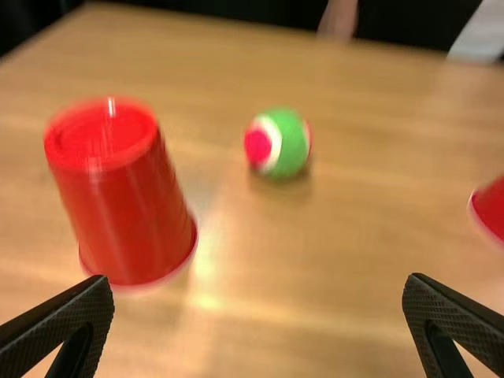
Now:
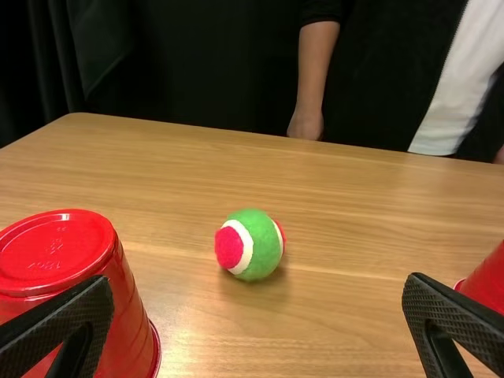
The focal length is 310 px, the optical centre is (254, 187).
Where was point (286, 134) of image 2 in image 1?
[316, 33]
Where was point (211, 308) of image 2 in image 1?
[241, 200]
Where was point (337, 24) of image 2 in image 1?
out of view
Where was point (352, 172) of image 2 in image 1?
[385, 76]
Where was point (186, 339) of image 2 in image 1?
[220, 224]
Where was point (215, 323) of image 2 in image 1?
[245, 212]
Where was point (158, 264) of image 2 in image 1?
[191, 160]
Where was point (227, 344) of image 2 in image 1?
[255, 229]
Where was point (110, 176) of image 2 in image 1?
[137, 76]
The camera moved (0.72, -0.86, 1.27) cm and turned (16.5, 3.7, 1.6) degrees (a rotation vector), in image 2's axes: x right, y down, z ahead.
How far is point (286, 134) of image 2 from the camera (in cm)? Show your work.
In image 1: (316, 33)
Lens distortion: small
Without the rotation = (316, 33) rotated by (-16.5, -3.7, -1.6) degrees = (288, 133)
Shift in x = 288 - 286 = 2 px, too small to triangulate
Estimated depth: about 73.2 cm
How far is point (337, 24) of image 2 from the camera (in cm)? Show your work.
In image 1: out of view, so can't triangulate
Estimated depth: about 59.5 cm
